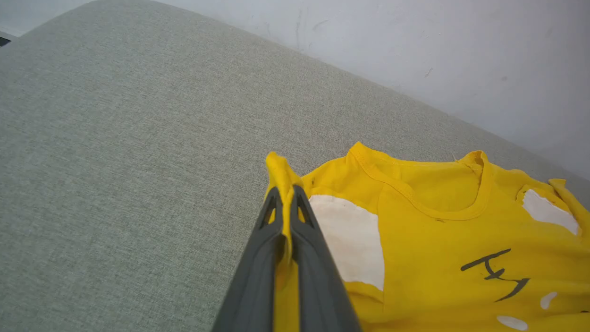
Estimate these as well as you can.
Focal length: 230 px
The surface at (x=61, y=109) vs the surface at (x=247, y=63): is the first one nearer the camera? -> yes
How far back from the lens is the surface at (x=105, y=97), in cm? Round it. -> 20
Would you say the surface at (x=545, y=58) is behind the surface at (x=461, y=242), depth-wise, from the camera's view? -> yes
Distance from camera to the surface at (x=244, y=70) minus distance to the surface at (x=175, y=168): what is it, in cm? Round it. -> 9
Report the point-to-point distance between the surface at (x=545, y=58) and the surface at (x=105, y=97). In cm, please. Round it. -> 63
